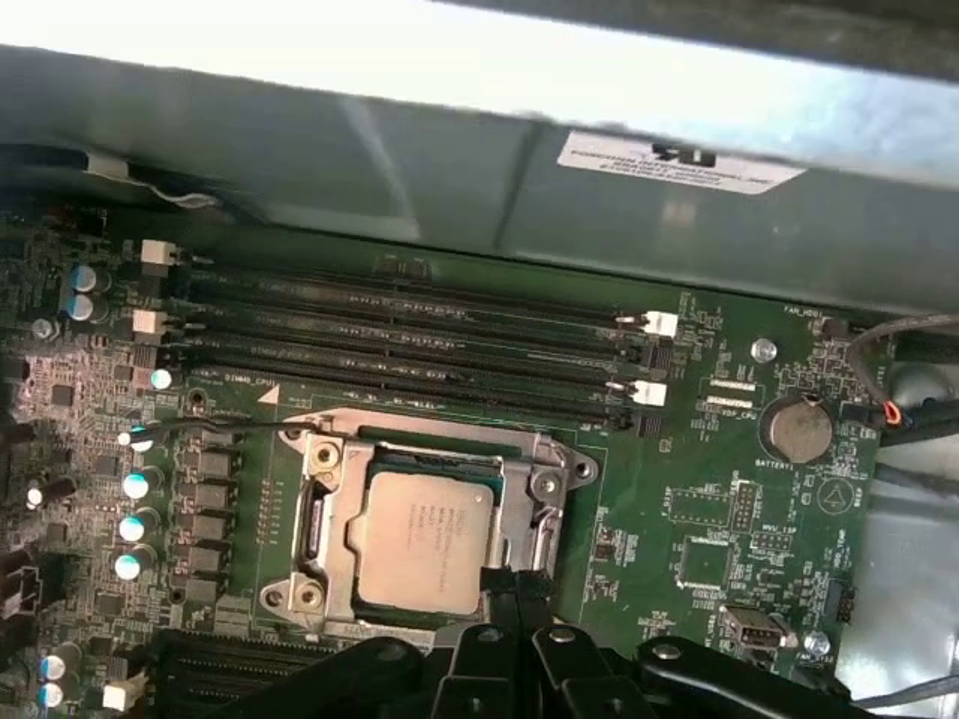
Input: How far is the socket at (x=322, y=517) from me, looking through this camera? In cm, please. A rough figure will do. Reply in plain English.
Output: Depth: 19 cm.
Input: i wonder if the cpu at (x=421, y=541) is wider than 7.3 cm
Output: Nope.
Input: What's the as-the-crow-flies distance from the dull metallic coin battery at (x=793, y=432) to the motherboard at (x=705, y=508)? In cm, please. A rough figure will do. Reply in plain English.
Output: Estimated: 4 cm.
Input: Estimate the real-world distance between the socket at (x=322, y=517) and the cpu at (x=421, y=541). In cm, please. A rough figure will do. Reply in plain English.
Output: That's roughly 3 cm.
